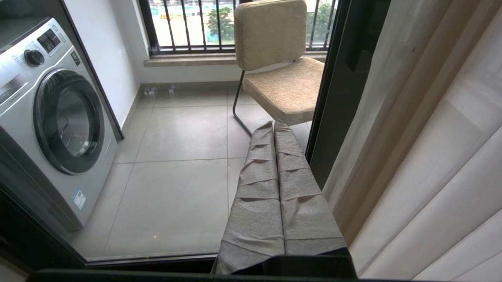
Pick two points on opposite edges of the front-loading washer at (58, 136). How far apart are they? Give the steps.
True size ≈ 84.3 cm
Edges: (58, 24), (58, 218)
Size in the image = 218 − 24 = 194 px
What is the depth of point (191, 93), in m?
2.112
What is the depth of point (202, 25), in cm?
196.0
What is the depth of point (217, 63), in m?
2.050
